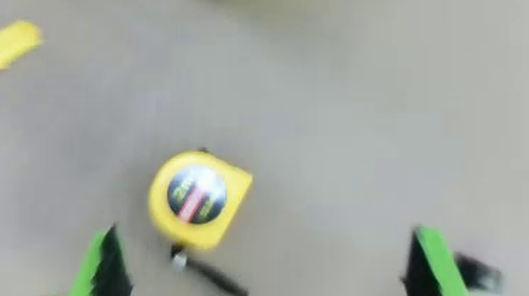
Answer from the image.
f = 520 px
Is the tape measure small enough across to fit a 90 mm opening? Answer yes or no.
yes
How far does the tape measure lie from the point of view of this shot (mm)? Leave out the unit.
325
